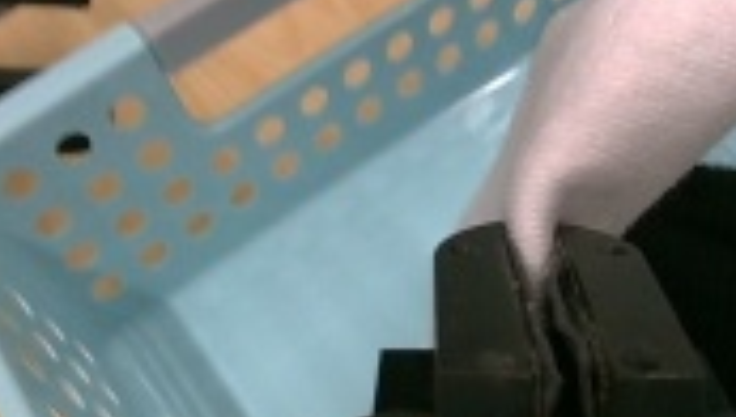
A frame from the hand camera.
> Locate the blue basket with one point.
189,6
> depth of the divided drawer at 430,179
can't see any divided drawer
> Can you tell how far the spot at pixel 359,308 is from the camera?
roughly 26.4 cm
> Please report the distance between the lens and the spot at pixel 402,99.
roughly 28.1 cm
